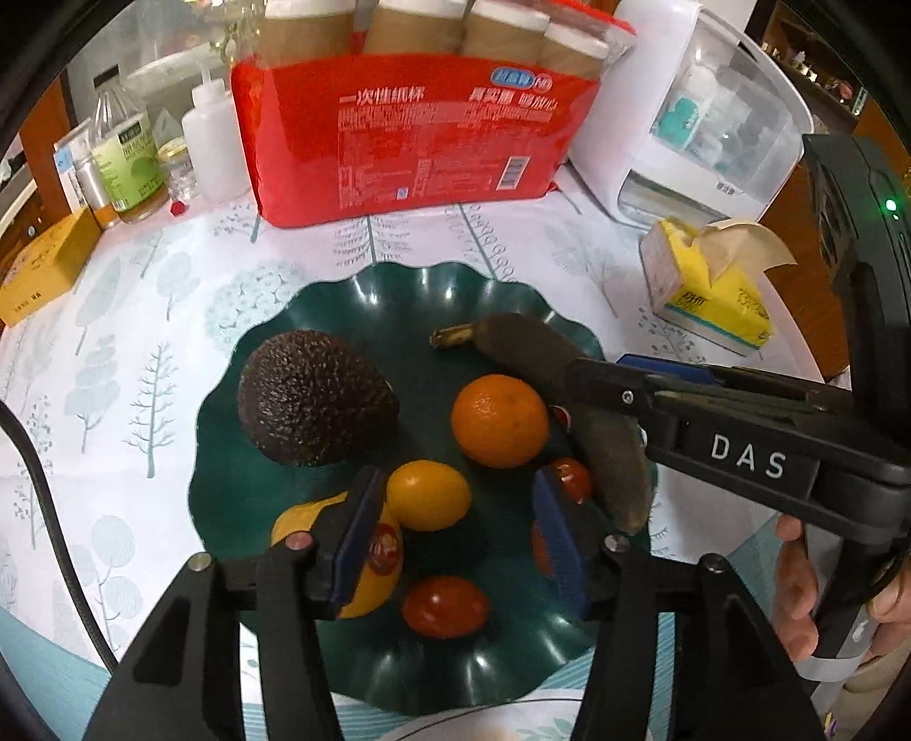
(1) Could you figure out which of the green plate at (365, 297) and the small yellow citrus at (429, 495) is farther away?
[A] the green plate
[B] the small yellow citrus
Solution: A
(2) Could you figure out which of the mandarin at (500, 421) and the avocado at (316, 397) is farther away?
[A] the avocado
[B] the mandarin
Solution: B
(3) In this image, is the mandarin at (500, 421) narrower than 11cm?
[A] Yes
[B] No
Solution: A
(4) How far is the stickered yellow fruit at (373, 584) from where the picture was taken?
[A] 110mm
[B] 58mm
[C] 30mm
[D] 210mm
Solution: A
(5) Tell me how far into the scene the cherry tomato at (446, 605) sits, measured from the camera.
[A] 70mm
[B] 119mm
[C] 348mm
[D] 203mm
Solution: B
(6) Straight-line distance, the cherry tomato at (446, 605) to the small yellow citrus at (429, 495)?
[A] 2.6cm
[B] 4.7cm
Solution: B
